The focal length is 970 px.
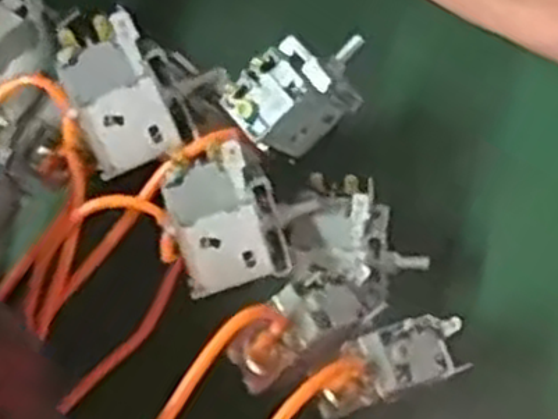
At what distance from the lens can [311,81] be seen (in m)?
0.361

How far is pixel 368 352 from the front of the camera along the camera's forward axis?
348mm

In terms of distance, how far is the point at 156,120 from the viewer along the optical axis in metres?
0.365

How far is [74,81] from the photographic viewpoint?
1.171 ft

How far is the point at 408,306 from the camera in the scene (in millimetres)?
411

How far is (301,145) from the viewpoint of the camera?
0.382m

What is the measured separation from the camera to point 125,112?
1.187 feet

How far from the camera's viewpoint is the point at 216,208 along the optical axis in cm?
35.8

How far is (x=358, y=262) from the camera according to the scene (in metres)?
0.379
